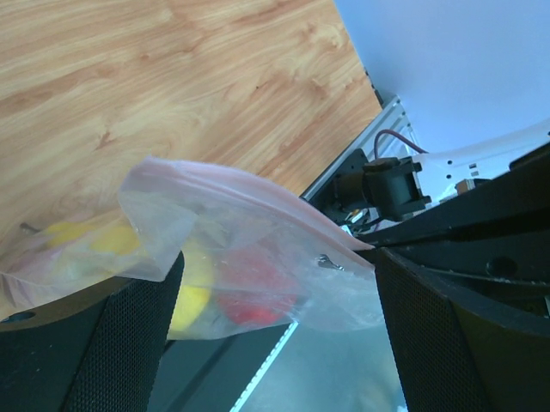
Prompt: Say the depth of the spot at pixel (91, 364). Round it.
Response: 8 cm.

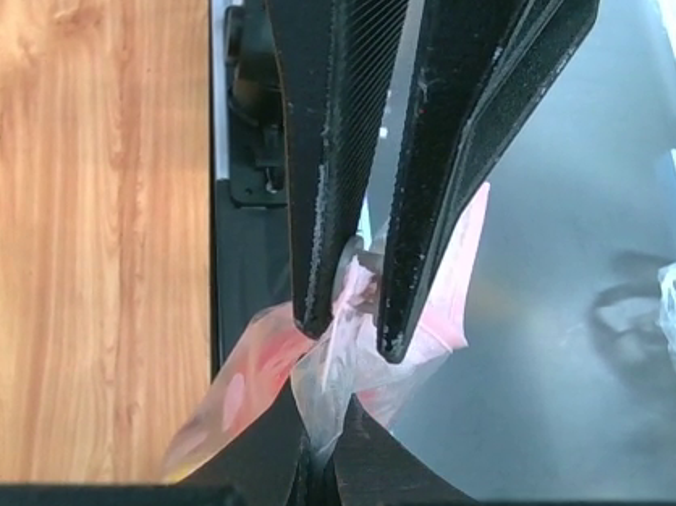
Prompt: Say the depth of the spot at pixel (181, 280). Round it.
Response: 50 cm.

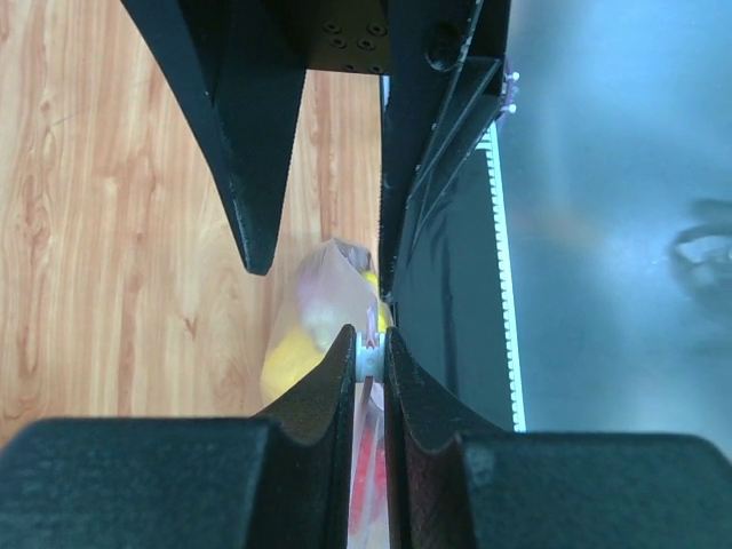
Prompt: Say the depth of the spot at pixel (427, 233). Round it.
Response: 49 cm.

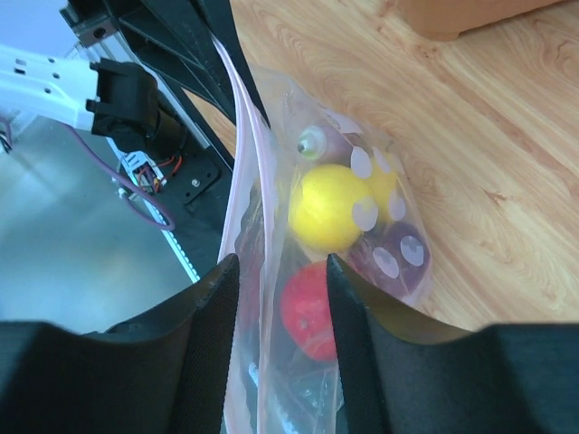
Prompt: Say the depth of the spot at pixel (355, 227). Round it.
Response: 27 cm.

